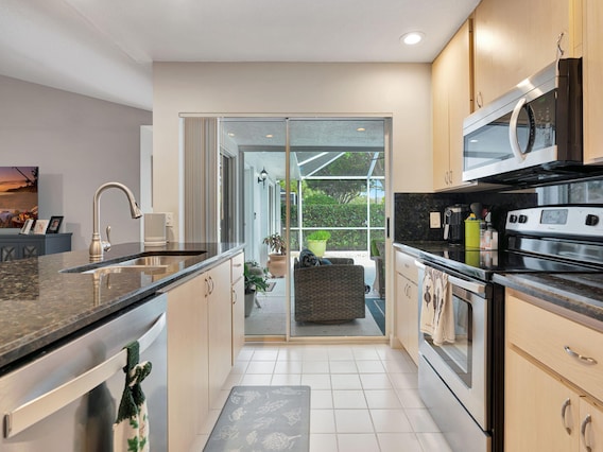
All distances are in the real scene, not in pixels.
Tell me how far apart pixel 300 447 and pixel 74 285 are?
131cm

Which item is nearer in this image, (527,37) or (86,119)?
(527,37)

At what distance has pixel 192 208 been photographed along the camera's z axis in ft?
10.6

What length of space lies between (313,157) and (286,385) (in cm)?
196

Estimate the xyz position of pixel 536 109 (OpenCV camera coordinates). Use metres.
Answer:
(1.02, -0.50, 1.50)

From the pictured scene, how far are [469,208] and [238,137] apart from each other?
2.14 metres

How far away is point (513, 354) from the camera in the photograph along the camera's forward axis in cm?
126

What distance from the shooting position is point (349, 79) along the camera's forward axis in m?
3.04

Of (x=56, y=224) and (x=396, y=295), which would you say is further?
(x=56, y=224)

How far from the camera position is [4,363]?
0.59m

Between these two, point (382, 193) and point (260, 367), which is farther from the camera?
point (382, 193)

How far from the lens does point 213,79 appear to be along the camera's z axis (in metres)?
3.06

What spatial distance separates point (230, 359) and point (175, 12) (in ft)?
7.52

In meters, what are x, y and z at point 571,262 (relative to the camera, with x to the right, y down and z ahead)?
(1.25, 0.17, 1.60)

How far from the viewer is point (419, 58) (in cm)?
293

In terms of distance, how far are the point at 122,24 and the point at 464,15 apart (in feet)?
7.57

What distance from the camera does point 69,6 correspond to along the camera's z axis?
2.38 metres

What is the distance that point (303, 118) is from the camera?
3.16 metres

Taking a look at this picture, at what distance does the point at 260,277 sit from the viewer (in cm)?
350

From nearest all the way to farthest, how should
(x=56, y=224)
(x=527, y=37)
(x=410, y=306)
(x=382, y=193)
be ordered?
(x=527, y=37)
(x=410, y=306)
(x=382, y=193)
(x=56, y=224)

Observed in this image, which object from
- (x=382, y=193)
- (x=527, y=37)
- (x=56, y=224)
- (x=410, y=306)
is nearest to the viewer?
(x=527, y=37)

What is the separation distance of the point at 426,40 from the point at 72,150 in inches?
174

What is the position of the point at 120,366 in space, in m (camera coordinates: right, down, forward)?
(-0.45, 0.35, 0.90)
